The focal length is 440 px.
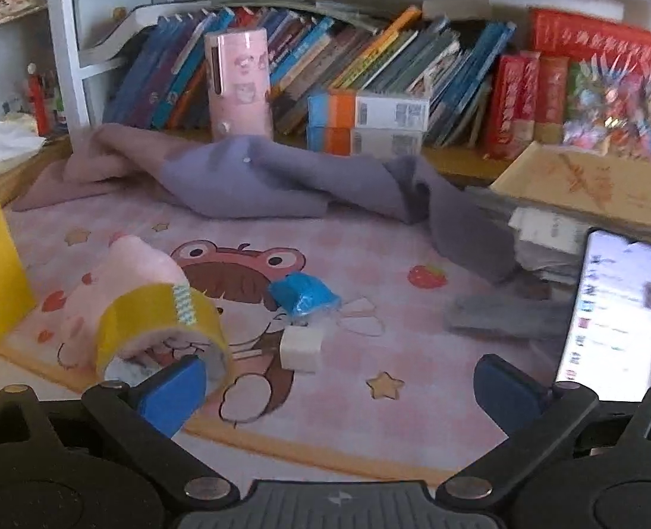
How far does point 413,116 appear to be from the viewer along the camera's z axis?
50.6 centimetres

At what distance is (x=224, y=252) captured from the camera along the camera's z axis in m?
0.447

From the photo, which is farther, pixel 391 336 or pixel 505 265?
pixel 505 265

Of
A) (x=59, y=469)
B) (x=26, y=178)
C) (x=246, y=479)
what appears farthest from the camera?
(x=26, y=178)

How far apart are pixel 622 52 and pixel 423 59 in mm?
271

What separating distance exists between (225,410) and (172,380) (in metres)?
0.198

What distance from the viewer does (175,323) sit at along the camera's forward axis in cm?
24.7

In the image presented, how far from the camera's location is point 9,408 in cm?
6.3

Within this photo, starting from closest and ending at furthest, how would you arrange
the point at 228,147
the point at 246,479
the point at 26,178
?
the point at 246,479 < the point at 228,147 < the point at 26,178

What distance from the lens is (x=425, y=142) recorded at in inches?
22.53

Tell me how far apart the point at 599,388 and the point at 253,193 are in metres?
0.390

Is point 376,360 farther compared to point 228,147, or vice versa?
point 228,147

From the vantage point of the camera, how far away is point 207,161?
490mm

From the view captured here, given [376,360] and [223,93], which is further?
[223,93]

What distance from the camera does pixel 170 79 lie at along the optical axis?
24.76 inches

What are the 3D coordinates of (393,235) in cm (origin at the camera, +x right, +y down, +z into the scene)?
(7.2, -3.1, 46.9)

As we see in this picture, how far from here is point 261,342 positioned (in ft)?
1.124

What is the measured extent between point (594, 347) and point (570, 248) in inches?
3.36

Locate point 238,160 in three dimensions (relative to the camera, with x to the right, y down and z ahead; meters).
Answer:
(-0.099, -0.118, 0.490)

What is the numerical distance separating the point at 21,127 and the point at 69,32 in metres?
0.165

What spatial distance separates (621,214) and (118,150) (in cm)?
58.5

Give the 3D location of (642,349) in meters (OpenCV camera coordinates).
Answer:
(0.220, 0.061, 0.248)

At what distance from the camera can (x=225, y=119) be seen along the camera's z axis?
0.545m
